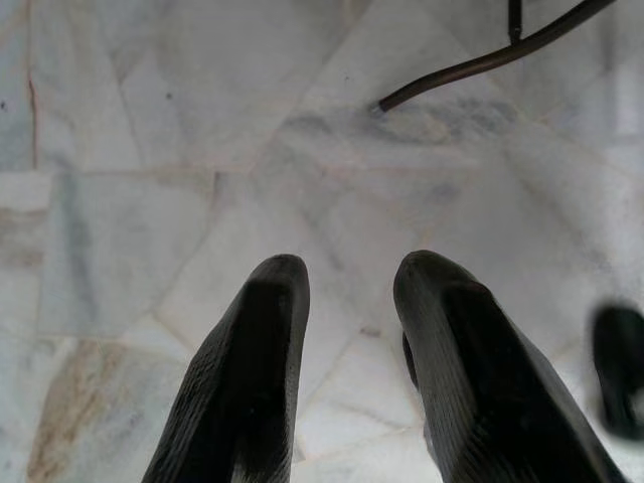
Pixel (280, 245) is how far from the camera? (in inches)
About 28.2 inches.

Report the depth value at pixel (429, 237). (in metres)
About 0.674 metres from the camera.

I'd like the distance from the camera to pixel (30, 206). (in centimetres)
Around 84.9 centimetres.

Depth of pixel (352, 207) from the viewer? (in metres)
It's roughly 0.702 metres from the lens.

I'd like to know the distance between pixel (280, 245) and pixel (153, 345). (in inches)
Just about 11.8 inches.

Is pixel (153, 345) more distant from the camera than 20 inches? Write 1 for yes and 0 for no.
1

